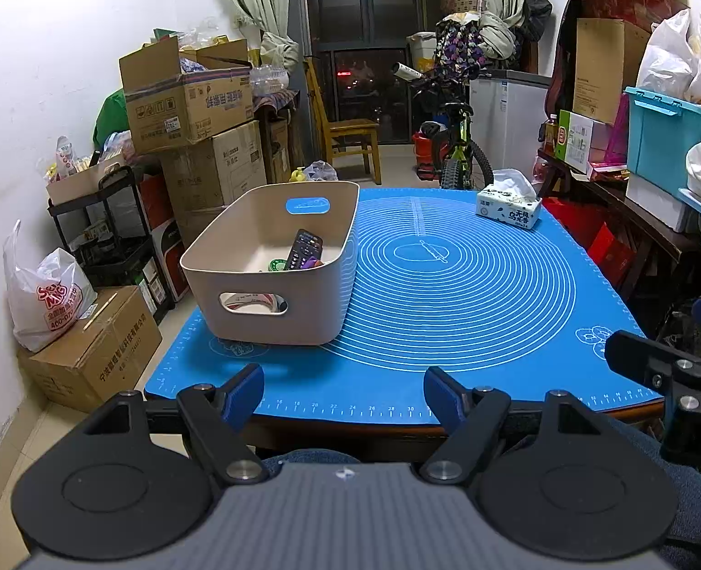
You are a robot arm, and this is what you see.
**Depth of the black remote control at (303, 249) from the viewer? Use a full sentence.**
Looking through the camera, the black remote control at (303, 249) is about 54.9 cm away.

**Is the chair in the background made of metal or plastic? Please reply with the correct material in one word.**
Wood.

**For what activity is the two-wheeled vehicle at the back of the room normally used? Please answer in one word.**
Cycling.

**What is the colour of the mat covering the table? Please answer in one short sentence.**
The mat is blue.

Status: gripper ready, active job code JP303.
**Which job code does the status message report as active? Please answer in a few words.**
Job code JP303.

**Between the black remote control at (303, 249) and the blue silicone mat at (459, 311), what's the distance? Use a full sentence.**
The black remote control at (303, 249) and the blue silicone mat at (459, 311) are 26.5 cm apart.

